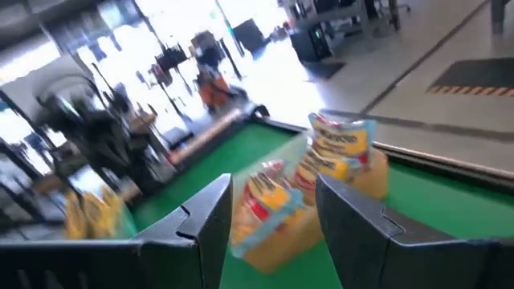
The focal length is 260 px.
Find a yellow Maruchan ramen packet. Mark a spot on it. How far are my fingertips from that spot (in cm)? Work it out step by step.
Where the fingertips would meet: pixel (281, 189), depth ≈ 10.9 cm
Yellow Maruchan ramen packet: pixel (343, 140), depth ≈ 43.7 cm
Ahead = object depth - fingertip depth = 43.7 - 10.9 = 32.8 cm
Right of the fingertips ≈ 13.6 cm
Down from the fingertips ≈ -2.7 cm
Straight-line distance = sqrt(ahead^2 + right^2 + down^2) = sqrt(32.8^2 + 13.6^2 + (-2.7)^2) = 35.6 cm
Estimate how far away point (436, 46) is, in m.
2.779
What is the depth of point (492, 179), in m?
0.337
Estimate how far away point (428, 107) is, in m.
2.034
